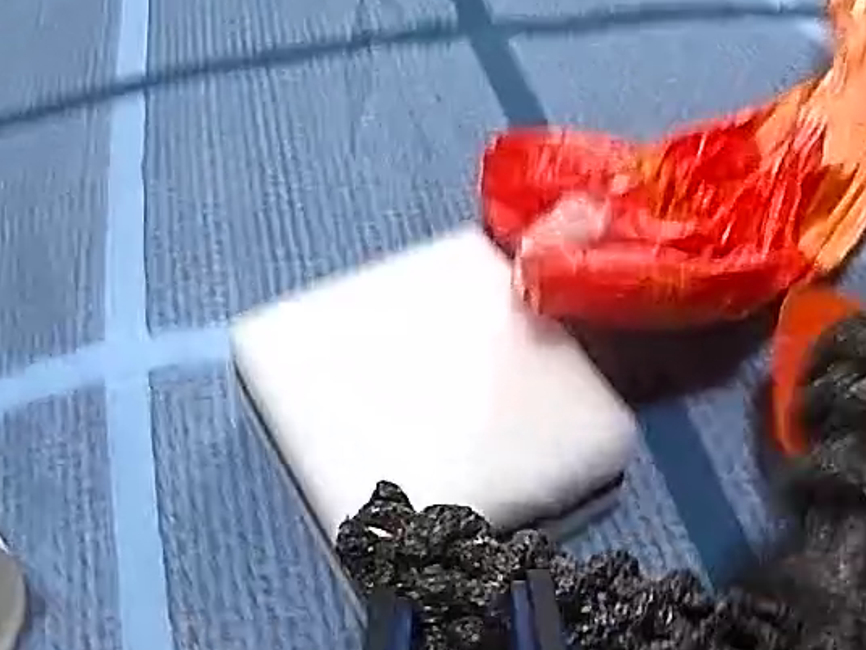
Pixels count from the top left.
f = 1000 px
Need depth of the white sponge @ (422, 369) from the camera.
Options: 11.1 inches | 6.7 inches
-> 6.7 inches
